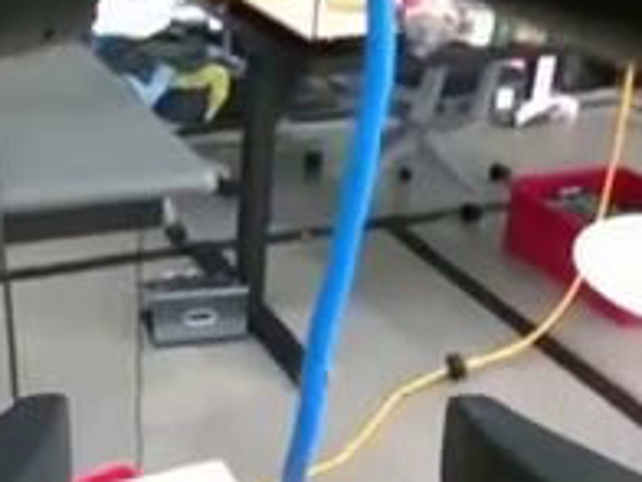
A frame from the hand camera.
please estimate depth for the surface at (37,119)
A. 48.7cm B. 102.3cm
B.
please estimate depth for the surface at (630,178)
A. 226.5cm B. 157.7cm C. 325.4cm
C.
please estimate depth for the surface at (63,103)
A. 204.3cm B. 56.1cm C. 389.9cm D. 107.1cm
D.
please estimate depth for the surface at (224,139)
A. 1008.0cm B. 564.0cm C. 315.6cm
C.
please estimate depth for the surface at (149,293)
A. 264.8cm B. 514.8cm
A.
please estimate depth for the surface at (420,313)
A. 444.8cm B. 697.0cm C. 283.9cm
C.
